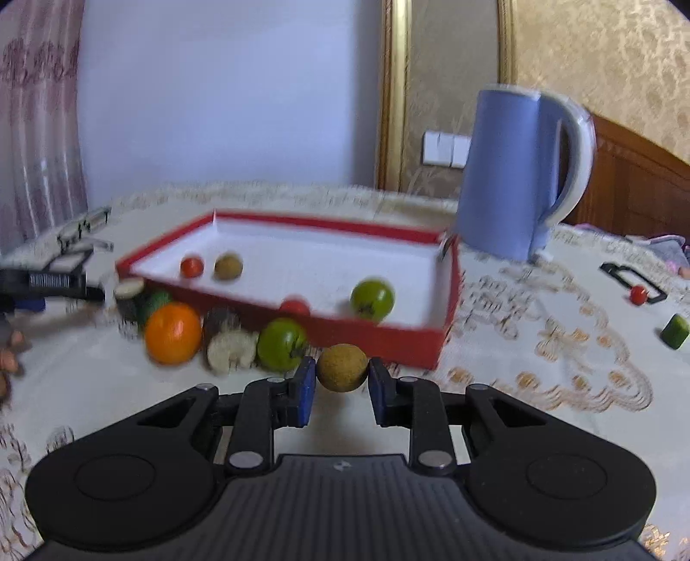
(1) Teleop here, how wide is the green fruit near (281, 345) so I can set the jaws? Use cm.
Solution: In reality, the green fruit near (281, 345) is 3.1 centimetres wide.
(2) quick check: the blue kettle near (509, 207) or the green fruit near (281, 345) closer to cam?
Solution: Looking at the blue kettle near (509, 207) and the green fruit near (281, 345), what sits nearer the lens is the green fruit.
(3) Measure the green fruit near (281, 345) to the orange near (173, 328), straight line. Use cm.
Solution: The straight-line distance between the green fruit near (281, 345) and the orange near (173, 328) is 7.5 centimetres.
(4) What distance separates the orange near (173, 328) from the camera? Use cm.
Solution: The range from the camera to the orange near (173, 328) is 19.3 centimetres.
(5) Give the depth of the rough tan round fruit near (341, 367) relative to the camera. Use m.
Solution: From where the picture was taken, the rough tan round fruit near (341, 367) is about 0.131 metres away.
